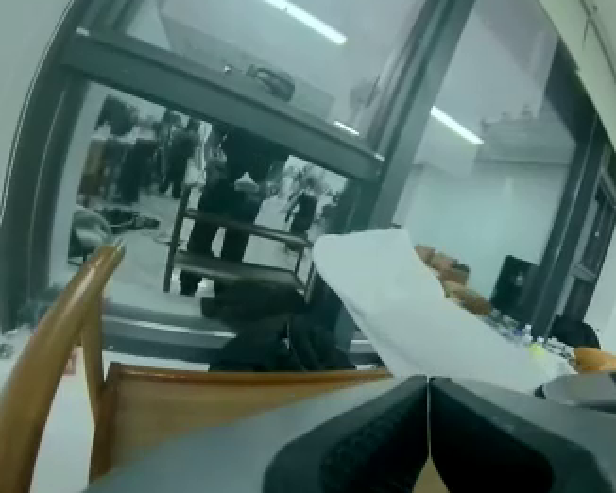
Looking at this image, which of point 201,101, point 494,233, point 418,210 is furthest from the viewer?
point 494,233

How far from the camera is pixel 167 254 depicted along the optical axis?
882mm

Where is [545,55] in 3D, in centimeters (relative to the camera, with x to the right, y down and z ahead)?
(113.9, -104.8, 96.4)

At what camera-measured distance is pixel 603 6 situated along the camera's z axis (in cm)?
74.1

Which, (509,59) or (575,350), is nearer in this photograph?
(509,59)

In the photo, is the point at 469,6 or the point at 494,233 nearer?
the point at 469,6

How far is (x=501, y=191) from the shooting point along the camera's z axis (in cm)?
132.8

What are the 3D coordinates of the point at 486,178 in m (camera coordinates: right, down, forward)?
(0.903, -0.368, 1.257)

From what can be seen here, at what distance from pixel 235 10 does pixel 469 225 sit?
4.422 ft

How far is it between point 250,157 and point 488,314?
1.670 meters

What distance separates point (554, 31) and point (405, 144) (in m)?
1.141

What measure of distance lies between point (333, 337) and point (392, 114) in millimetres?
686

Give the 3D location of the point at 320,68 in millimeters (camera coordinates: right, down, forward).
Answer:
(5, -489, 738)

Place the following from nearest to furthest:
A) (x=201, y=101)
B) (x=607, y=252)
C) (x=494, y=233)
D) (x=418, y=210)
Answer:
(x=201, y=101) < (x=418, y=210) < (x=494, y=233) < (x=607, y=252)

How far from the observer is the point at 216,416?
0.302 metres

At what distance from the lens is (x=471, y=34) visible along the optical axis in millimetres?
880

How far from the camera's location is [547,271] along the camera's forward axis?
156.6 centimetres

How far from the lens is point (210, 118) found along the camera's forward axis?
26.67 inches

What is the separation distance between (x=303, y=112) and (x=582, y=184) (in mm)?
2151

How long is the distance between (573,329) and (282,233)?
92.11 inches

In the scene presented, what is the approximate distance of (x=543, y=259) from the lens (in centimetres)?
161.6

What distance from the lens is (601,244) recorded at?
171.5 centimetres

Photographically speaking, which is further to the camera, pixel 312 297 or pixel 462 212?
pixel 462 212
